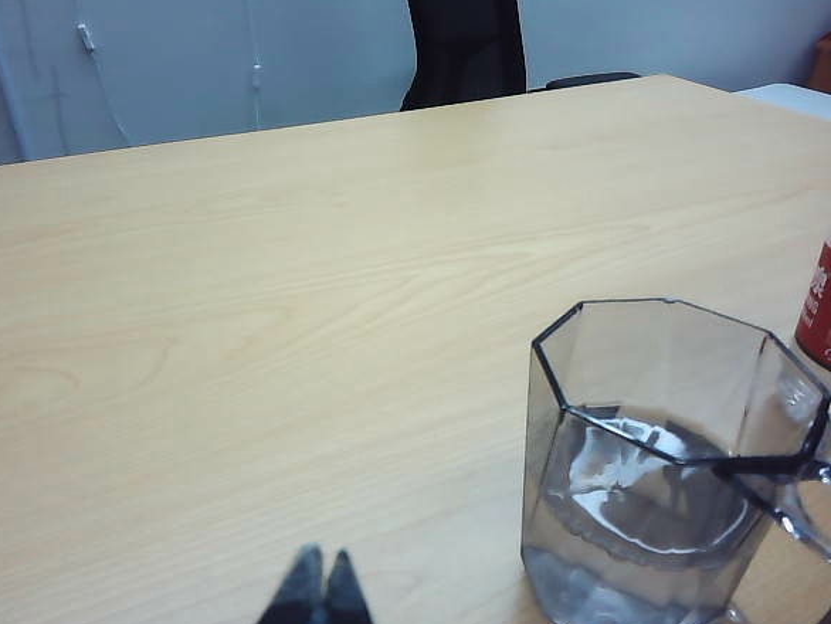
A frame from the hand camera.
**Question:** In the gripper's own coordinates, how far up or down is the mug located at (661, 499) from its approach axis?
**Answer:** 4.6 cm down.

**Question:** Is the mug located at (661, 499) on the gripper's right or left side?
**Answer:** Right.

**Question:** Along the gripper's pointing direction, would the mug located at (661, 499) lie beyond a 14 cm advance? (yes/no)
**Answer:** No.

